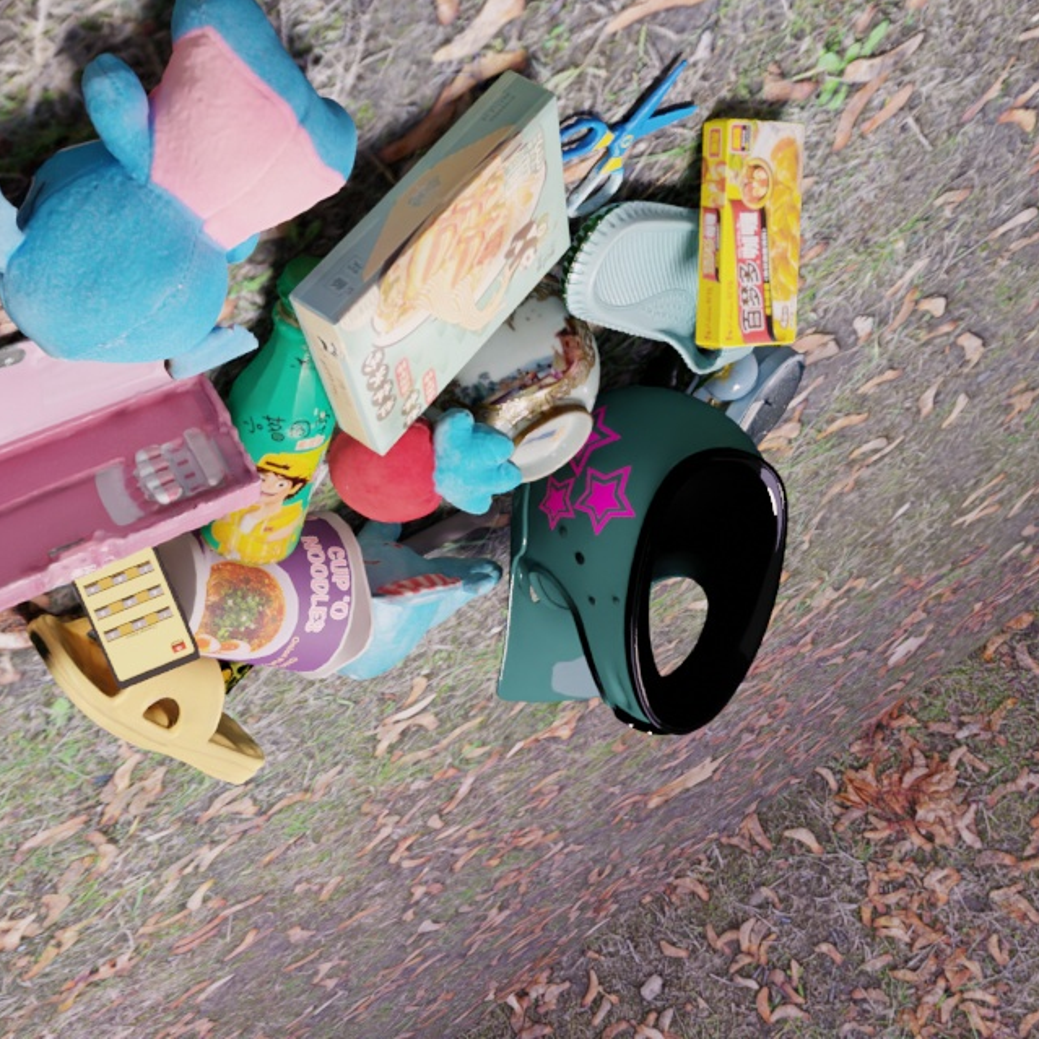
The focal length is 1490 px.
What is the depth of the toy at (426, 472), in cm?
99.5
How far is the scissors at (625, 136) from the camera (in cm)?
95.7
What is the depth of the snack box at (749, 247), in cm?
102.0
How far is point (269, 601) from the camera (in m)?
0.97
